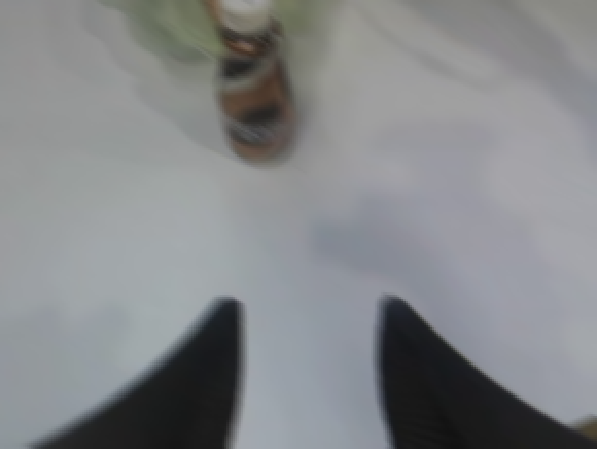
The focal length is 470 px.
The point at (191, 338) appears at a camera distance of 97 millimetres.
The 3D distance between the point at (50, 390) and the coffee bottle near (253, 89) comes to 254 millimetres.
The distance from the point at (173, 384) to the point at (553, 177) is 409 millimetres.
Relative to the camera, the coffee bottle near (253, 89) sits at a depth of 312 millimetres.
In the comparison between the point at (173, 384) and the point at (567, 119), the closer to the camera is the point at (173, 384).
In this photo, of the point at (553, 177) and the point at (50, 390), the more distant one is the point at (553, 177).
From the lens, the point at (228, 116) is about 342 millimetres away.
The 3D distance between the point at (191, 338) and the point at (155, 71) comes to 395 millimetres.
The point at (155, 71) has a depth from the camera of 437 millimetres.
